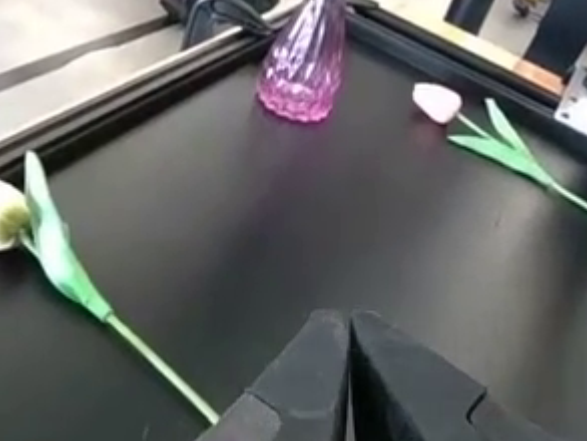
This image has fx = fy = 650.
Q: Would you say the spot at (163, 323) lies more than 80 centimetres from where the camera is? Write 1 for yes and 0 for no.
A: 0
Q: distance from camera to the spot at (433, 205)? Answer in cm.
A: 51.8 centimetres.
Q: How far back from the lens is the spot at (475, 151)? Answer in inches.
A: 23.6 inches.
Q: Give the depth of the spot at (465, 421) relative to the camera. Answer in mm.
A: 67 millimetres.
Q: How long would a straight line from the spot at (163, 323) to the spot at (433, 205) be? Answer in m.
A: 0.253 metres.
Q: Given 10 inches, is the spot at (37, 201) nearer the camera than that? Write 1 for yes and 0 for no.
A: 0
